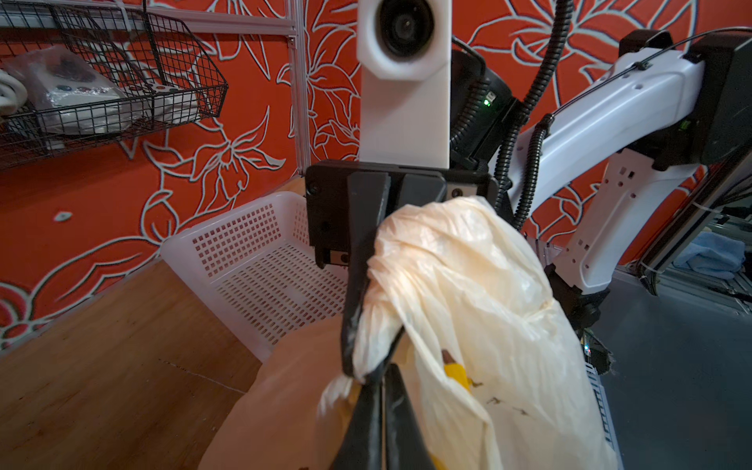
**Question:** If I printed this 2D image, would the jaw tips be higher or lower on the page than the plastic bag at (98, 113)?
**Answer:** lower

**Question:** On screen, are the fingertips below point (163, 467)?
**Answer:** no

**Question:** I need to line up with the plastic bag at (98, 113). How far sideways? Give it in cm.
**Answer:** 32.0 cm to the left

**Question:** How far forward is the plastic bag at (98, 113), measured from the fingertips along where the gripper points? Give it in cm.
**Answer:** 25.9 cm

